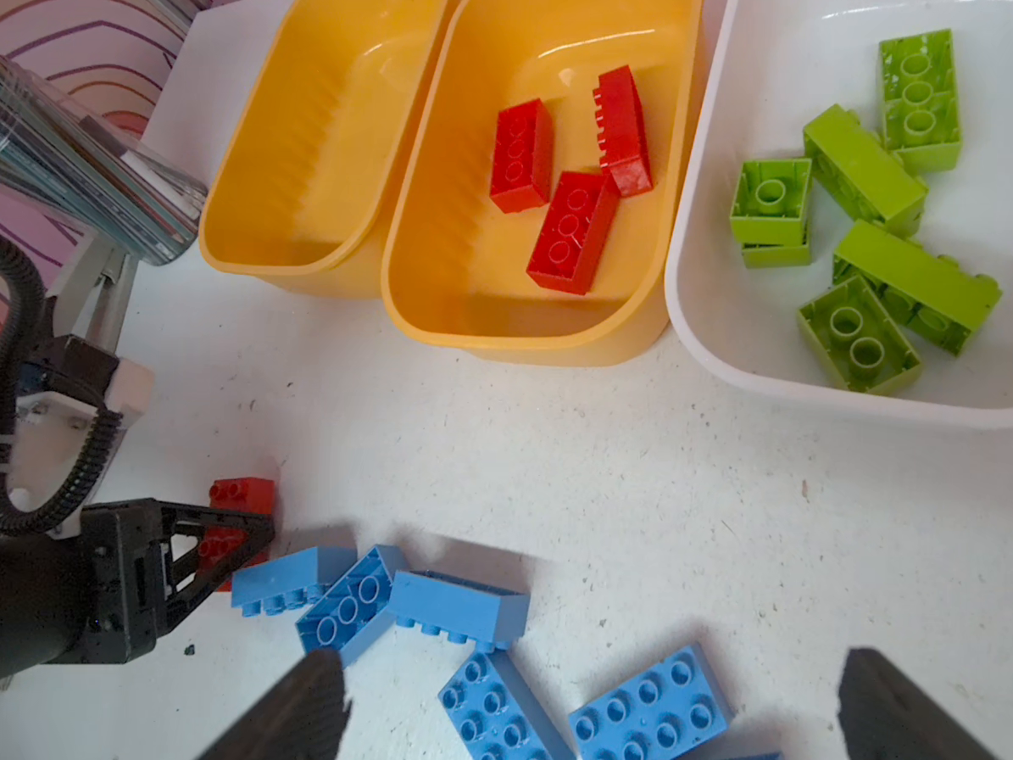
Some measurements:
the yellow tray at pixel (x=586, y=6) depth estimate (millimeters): 374
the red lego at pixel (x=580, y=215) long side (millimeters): 69
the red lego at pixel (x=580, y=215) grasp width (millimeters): 38
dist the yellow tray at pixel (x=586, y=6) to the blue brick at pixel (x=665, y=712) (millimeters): 380
